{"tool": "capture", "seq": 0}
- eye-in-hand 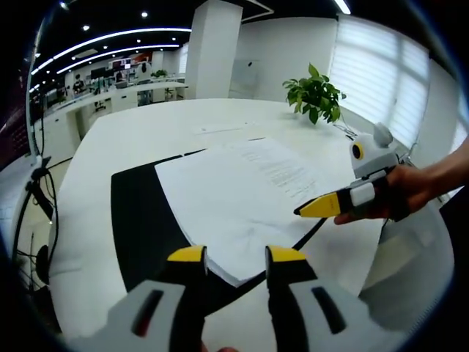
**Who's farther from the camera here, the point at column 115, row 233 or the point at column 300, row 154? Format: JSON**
{"answer": "point at column 300, row 154"}

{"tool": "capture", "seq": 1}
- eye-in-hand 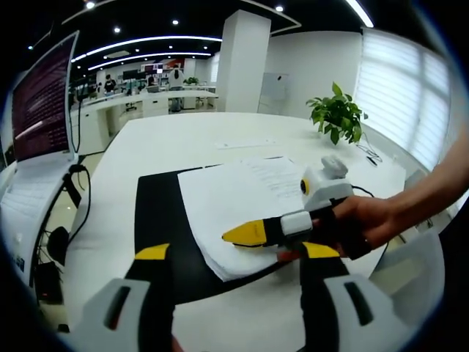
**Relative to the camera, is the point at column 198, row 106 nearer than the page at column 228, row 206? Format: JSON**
{"answer": false}

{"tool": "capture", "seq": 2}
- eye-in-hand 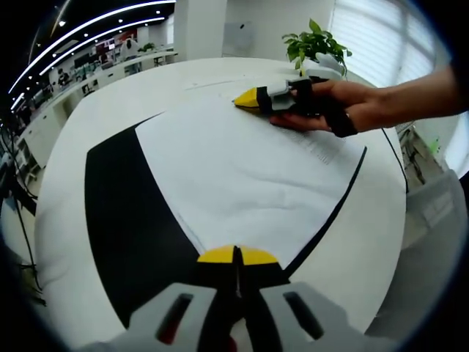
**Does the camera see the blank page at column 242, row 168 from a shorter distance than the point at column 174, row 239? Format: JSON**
{"answer": false}

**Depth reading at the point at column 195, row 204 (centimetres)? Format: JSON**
{"answer_cm": 14.6}

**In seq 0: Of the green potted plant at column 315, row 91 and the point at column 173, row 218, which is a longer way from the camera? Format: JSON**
{"answer": "green potted plant at column 315, row 91"}

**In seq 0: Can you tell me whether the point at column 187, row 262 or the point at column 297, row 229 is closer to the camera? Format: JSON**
{"answer": "point at column 187, row 262"}

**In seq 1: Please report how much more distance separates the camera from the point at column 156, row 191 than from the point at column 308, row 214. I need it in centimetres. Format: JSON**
{"answer_cm": 16.6}

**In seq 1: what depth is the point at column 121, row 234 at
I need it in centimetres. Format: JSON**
{"answer_cm": 21.6}

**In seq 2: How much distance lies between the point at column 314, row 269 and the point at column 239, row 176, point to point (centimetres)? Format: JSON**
{"answer_cm": 12.6}

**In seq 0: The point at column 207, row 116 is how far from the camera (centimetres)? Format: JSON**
{"answer_cm": 65.0}

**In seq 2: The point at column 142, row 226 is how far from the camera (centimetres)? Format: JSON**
{"answer_cm": 12.6}

